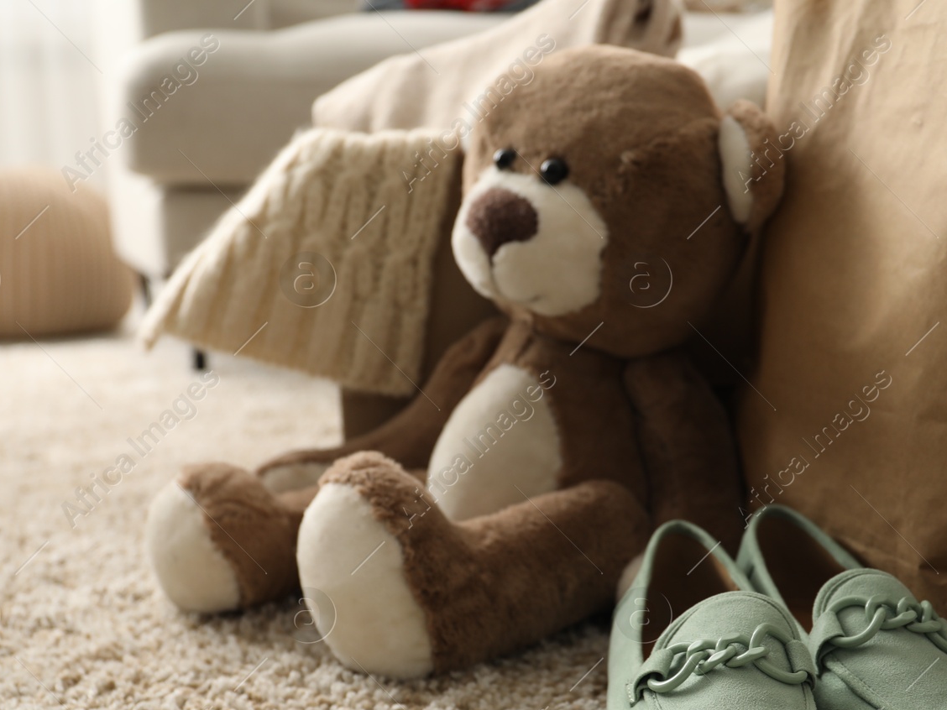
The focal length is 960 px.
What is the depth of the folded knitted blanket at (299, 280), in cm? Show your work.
Edges: (141, 320), (420, 374)
True span: about 25.7 cm
Apparent span = sqrt((420 - 141)^2 + (374 - 320)^2) = 284 px
Depth = focal length * true span / apparent span = 960 * 25.7 / 284 = 86.9 cm
